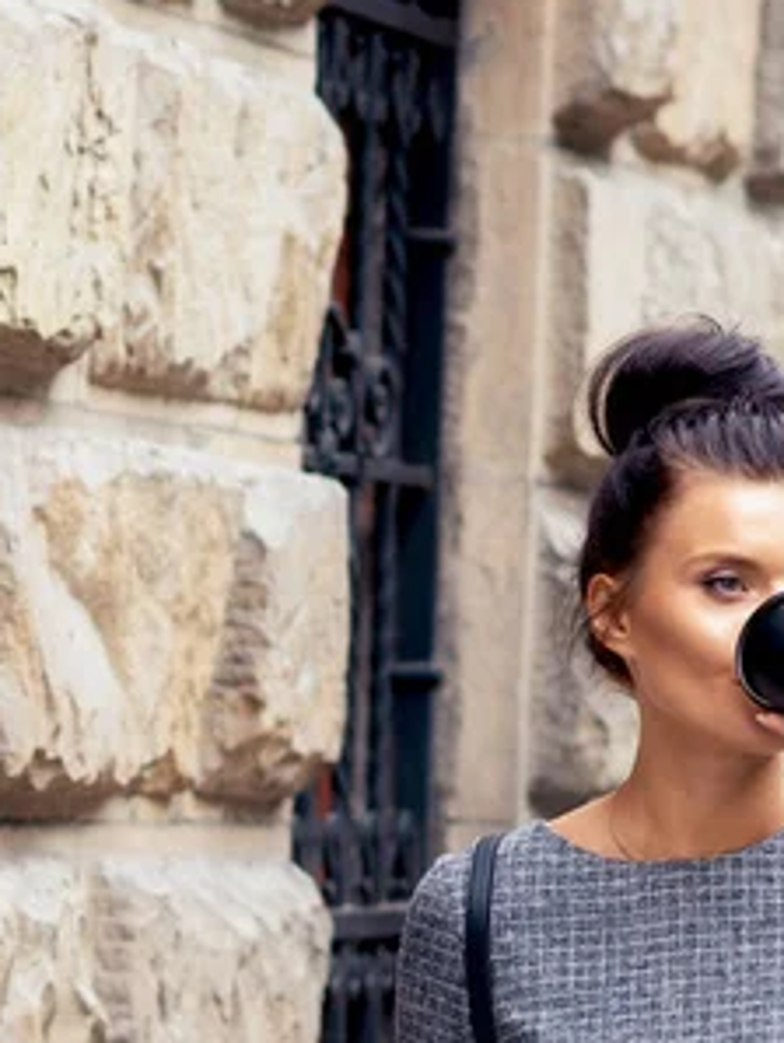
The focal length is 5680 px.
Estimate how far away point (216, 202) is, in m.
5.93
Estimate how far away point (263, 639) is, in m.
6.16
